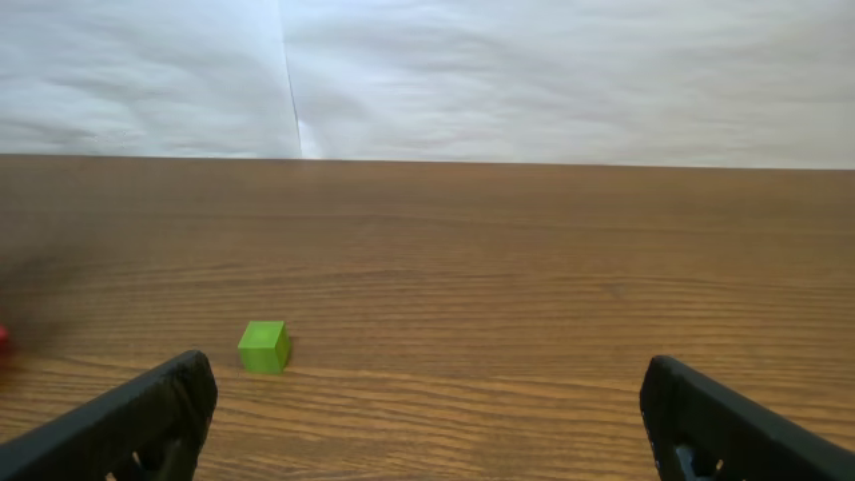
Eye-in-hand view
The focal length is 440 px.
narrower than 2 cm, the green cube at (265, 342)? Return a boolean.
false
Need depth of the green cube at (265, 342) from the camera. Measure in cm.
Looks like 31.0 cm.
